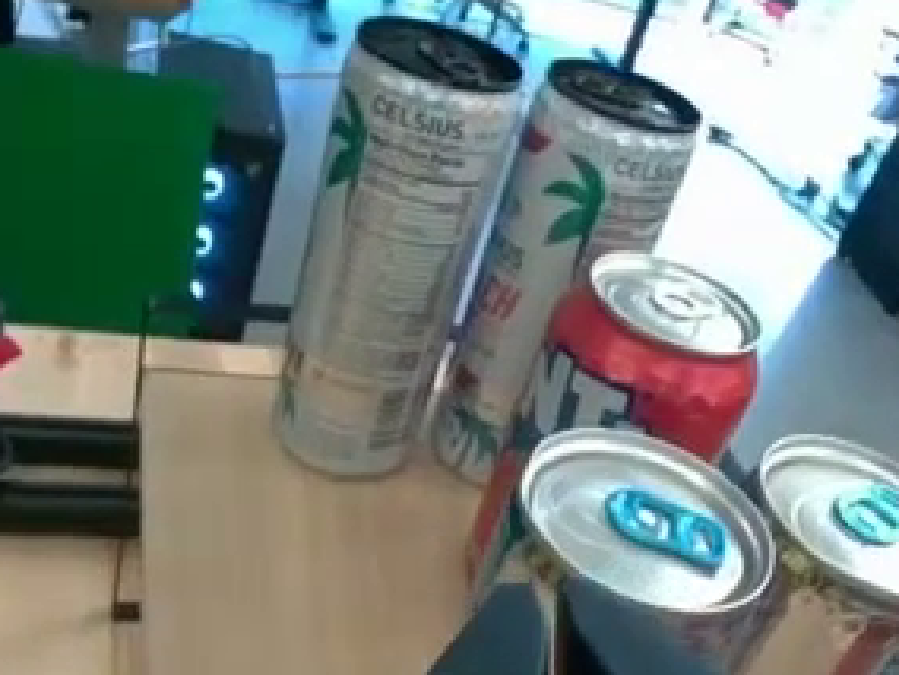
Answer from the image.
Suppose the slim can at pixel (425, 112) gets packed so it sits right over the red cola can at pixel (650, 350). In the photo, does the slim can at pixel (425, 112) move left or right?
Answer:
right
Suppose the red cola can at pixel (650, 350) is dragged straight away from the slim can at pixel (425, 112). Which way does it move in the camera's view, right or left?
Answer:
right
